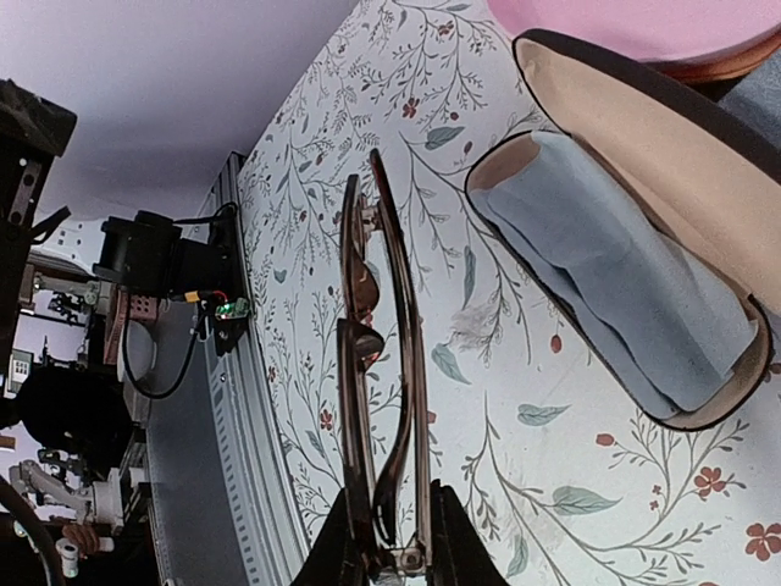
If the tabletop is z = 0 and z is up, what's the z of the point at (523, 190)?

2.6 cm

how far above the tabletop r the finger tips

10.6 cm

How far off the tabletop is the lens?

18.2 cm

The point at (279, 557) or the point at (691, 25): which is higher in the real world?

the point at (691, 25)

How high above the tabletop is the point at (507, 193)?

2.9 cm

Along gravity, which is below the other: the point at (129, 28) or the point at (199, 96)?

the point at (199, 96)

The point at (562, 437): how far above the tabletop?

0.0 cm

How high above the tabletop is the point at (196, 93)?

9.1 cm

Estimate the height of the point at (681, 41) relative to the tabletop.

2.0 cm

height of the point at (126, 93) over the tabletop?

18.7 cm

